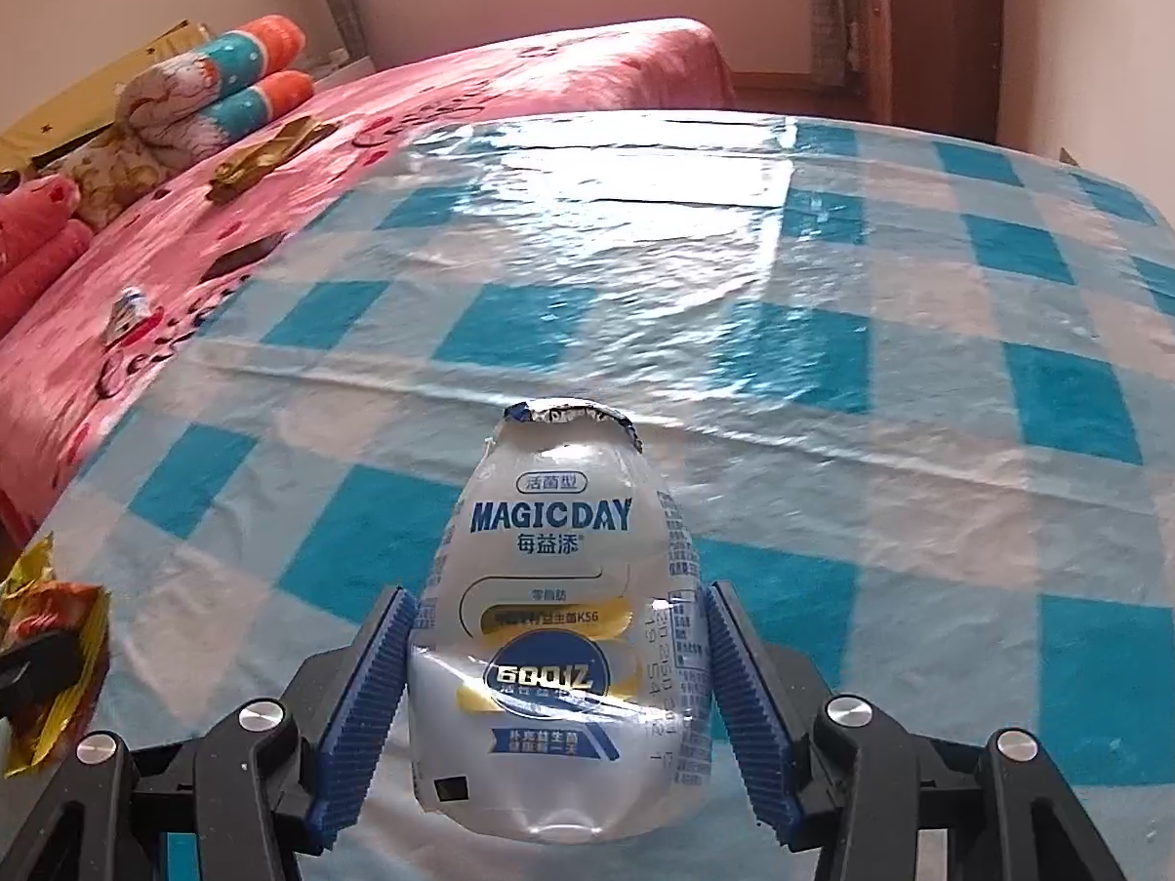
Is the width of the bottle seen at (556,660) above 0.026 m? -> Yes
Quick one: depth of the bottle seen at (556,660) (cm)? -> Around 10.2 cm
